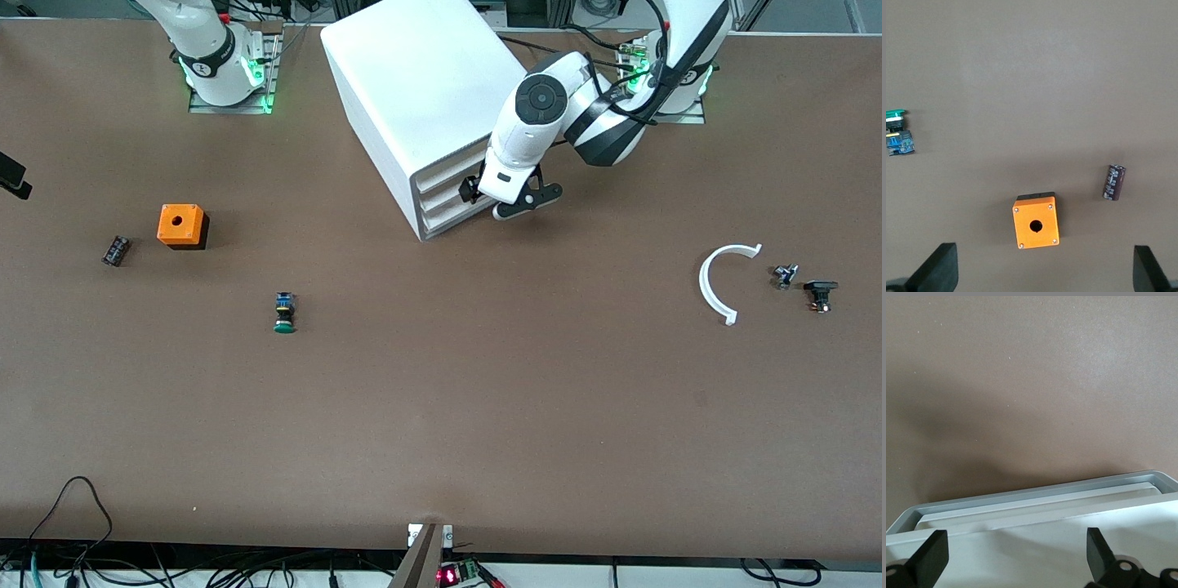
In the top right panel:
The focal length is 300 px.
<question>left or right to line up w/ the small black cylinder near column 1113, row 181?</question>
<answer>Going by the photo, right.</answer>
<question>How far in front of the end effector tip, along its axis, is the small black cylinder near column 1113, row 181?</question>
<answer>Estimated 37.9 cm.</answer>
